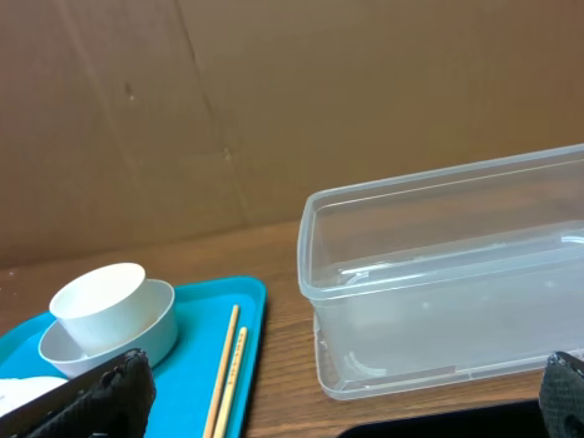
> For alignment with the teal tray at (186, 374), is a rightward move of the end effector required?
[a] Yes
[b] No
b
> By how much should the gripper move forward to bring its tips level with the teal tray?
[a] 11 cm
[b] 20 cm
b
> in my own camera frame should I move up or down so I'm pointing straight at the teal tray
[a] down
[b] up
a
